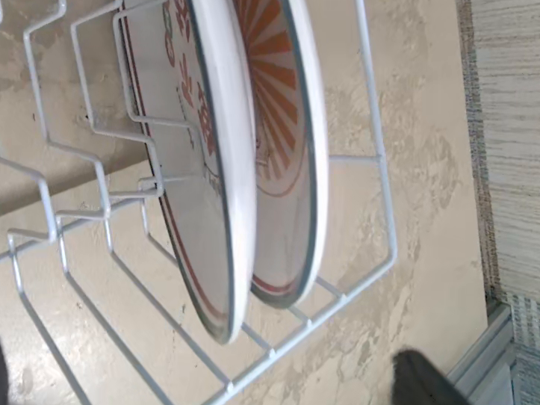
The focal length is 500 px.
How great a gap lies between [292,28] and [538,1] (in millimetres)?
551

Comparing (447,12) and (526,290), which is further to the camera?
(526,290)

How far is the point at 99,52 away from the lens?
0.903 feet

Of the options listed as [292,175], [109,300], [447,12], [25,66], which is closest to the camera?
[292,175]

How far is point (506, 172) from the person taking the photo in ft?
2.19

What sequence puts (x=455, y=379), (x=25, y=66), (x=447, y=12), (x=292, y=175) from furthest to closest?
(x=455, y=379) → (x=447, y=12) → (x=25, y=66) → (x=292, y=175)

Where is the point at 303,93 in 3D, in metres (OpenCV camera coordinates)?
(0.008, -0.028, 0.135)

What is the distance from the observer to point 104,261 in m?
0.30

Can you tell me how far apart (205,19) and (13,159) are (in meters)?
0.18

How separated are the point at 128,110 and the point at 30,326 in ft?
0.40

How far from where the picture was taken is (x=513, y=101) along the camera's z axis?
62.9cm

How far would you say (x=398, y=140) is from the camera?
512 mm

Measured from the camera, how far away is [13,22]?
23.8 centimetres

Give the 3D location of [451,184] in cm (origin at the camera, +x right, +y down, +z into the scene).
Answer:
(19.5, -2.6, 59.6)

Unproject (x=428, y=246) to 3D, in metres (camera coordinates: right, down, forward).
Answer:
(0.160, 0.036, 0.572)

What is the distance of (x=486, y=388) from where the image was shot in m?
0.70

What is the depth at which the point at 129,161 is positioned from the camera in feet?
0.99

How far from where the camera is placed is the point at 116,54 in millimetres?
283

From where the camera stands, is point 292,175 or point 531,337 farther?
point 531,337

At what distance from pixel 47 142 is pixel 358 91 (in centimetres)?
28.9

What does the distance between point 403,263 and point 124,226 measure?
12.70 inches

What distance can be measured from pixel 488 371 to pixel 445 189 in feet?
0.78

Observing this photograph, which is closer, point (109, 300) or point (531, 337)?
point (109, 300)
